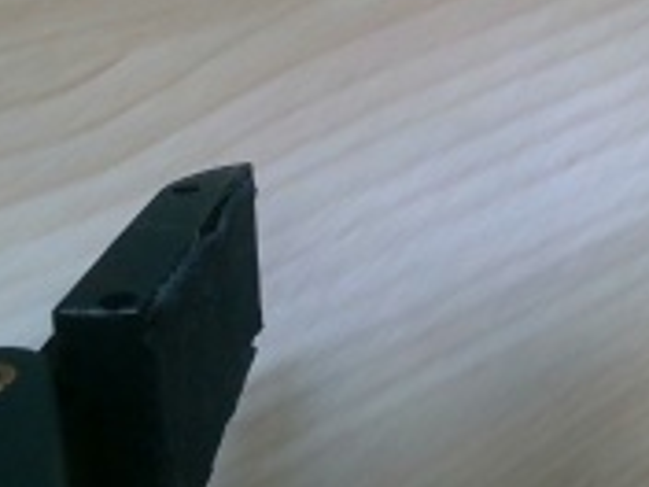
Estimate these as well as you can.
I'd like the distance from the camera to the spot at pixel (473, 49). Report lengths in inches.
Answer:
5.9
Distance from the spot at pixel (359, 234) to the spot at pixel (71, 226), in inches?
Answer:
1.8
Depth of the spot at pixel (82, 193) from the viewer, in inches?
Answer:
5.3
Give me the depth of the spot at pixel (595, 223). Report lengths in inches.
Answer:
5.2
